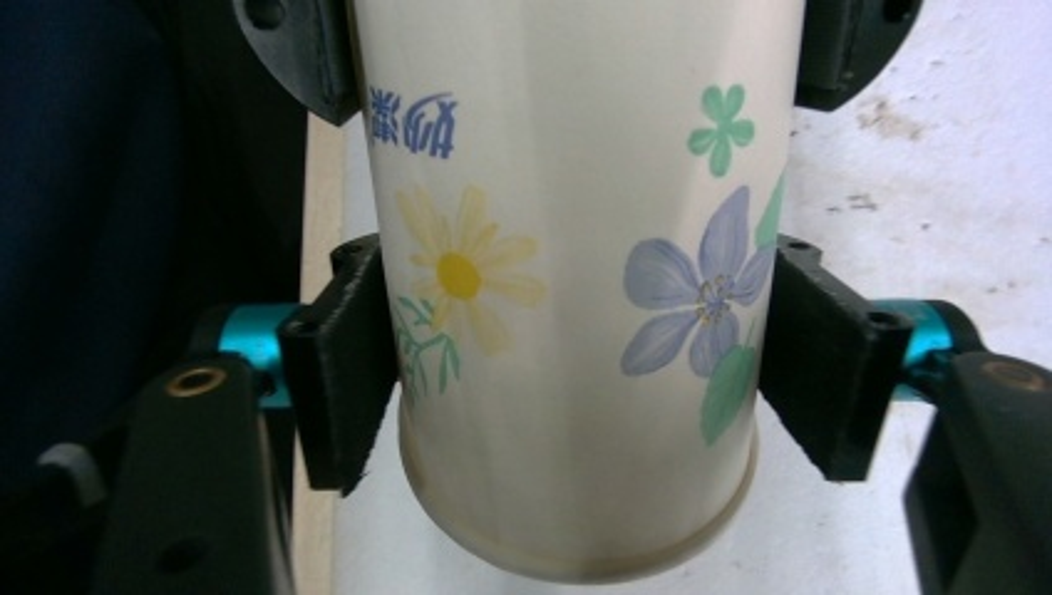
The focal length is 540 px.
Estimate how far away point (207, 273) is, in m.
0.269
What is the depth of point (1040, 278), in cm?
16.6
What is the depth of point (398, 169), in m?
0.072
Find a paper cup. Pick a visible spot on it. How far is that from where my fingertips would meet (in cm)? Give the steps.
Where the fingertips would meet: at (568, 328), depth ≈ 11.2 cm
Paper cup: at (579, 117), depth ≈ 6.1 cm
Ahead = object depth - fingertip depth = 6.1 - 11.2 = -5.1 cm
Right of the fingertips ≈ -0.3 cm
Down from the fingertips ≈ -2.7 cm
Straight-line distance = √(ahead² + right² + down²) = √((-5.1)² + (-0.3)² + (-2.7)²) = 5.8 cm
